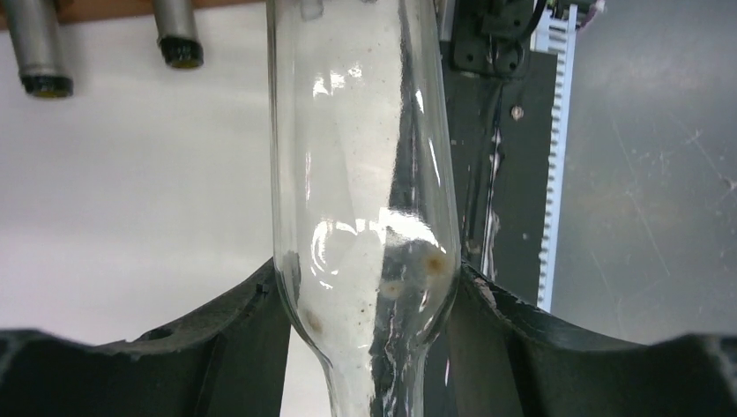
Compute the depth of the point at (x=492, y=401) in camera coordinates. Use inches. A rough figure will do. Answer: It's roughly 3 in from the lens.
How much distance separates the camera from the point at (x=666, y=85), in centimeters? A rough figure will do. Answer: Around 36 cm.
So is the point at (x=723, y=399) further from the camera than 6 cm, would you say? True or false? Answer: false
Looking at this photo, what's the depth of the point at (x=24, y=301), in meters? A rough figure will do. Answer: 0.29 m, roughly.
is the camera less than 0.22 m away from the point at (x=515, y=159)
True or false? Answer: false
